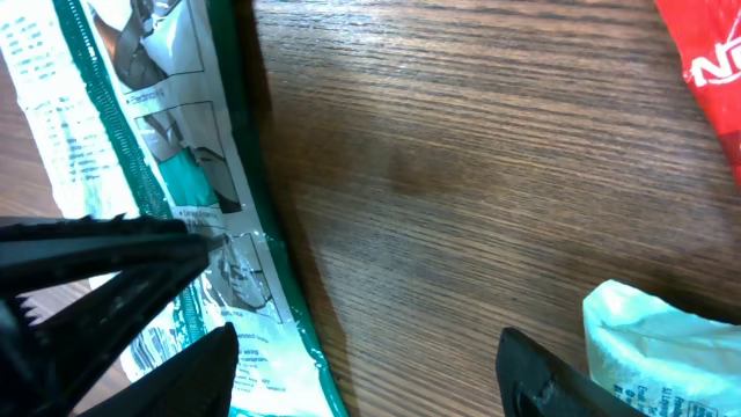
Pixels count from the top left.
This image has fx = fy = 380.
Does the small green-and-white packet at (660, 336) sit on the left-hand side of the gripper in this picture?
No.
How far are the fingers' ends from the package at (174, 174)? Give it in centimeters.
10.3 centimeters.
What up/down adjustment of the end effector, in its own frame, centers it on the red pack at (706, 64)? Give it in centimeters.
6.6 centimeters up.
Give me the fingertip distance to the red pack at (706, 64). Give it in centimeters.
9.6 centimeters.
